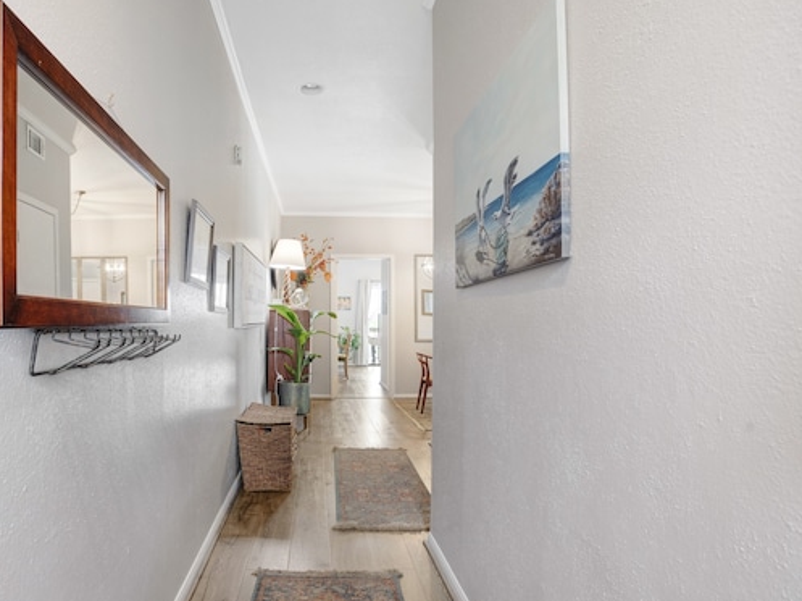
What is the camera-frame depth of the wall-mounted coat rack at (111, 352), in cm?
109.3
